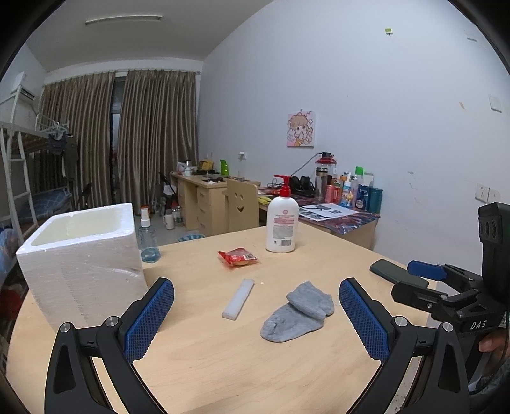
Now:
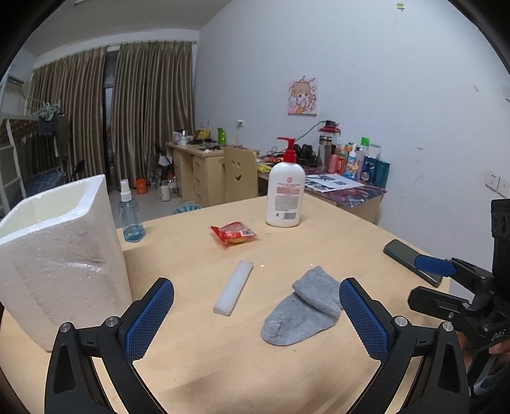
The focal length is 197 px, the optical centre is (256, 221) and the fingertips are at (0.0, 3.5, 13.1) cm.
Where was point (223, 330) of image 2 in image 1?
[231, 331]
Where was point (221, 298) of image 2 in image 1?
[228, 307]
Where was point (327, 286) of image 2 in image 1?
[316, 297]
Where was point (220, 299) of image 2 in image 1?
[227, 307]
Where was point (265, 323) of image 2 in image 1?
[264, 324]
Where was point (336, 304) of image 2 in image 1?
[323, 310]
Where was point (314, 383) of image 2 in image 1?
[305, 371]
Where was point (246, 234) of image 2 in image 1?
[248, 258]
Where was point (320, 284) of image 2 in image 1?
[309, 295]
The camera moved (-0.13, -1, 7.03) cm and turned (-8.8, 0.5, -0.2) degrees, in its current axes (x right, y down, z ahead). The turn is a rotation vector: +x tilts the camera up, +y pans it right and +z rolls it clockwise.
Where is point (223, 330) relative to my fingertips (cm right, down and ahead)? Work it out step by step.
In image 1: (231, 331)
Lens distortion: large, but it mostly cancels out here
With the camera's turn undone = (231, 331) rotated by (8.8, -0.5, 0.2) degrees = (231, 294)
Disparity in y = 294 - 330 = -36 px
Pixels from centre = 294 - 221 = 73 px
Depth = (focal length × move down - pixels from centre × move ahead) / disparity = (197 × (-1) - 73 × 7.03) / (-36) = (-197 - 513.19) / (-36) = -710.19 / (-36) = 19.7 cm
Right of the camera ≈ -3.7 cm
Down from the camera ≈ 12.3 cm
Offset = (right, down, depth) - fingertips = (-3.7, 12.3, 19.7) - (0.0, 3.5, 13.1) = (-3.7, 8.8, 6.6) cm
Between the fingers? no
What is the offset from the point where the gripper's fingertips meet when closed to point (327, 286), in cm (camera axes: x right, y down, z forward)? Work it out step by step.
In image 1: (316, 297)
Lens distortion: too large to triangulate
Estimated depth ≈ 24.8 cm
Right of the camera ≈ 9.9 cm
Down from the camera ≈ 8.9 cm
Offset = (right, down, depth) - fingertips = (9.9, 8.9, 24.8) - (0.0, 3.5, 13.1) = (9.9, 5.4, 11.7) cm
Between the fingers? no
